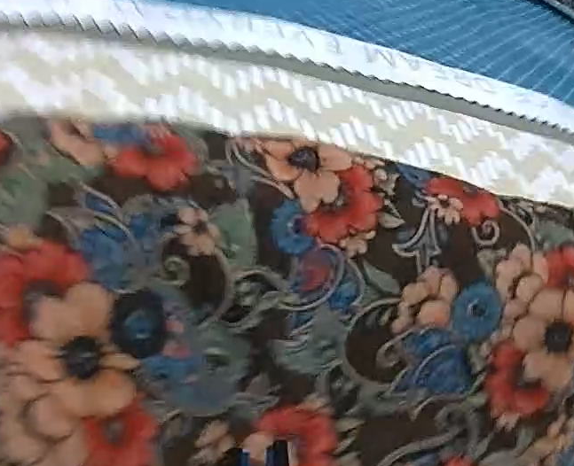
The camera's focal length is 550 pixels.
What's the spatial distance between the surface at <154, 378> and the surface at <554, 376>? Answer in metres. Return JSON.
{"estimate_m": 0.102}

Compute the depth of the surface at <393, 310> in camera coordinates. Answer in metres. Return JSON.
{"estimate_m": 0.129}

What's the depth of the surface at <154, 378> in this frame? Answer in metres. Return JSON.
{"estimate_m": 0.104}

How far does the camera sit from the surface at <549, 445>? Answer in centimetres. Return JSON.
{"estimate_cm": 12.6}

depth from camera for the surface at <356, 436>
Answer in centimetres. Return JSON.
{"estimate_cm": 12.3}

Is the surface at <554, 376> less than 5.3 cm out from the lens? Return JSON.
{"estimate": false}

